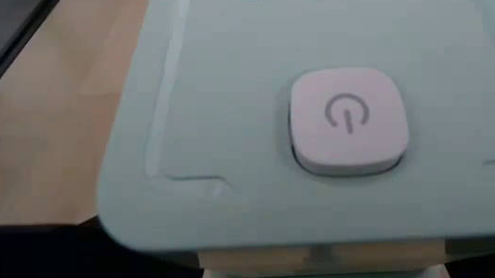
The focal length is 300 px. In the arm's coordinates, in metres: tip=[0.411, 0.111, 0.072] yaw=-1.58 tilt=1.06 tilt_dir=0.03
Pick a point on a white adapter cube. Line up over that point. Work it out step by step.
White adapter cube: at (350, 137)
Going straight down, the gripper lands at: (317, 161)
Offset right in the picture ≈ 0.003 m
Offset up in the picture ≈ -0.026 m, after correcting for the viewing angle (in raw pixels, the point is above the landing spot)
Picture right, in the arm's axes = (cos(yaw), sin(yaw)) = (cos(-1.58), sin(-1.58)) = (-0.009, -1.000)
Picture up, in the arm's axes = (-sin(yaw), cos(yaw)) = (1.000, -0.009)
Move = offset right × picture right + offset up × picture up = 0.003 × (-0.009, -1.000) + (-0.026) × (1.000, -0.009) = (-0.026, -0.003) m
Goal = tip + move = (0.411, 0.111) + (-0.026, -0.003) = (0.385, 0.108) m
Length of the move = √((-0.026)² + (-0.003)²) = 0.026 m
Already lined up (within 0.02 m)? 0.026 ≥ 0.02, so no
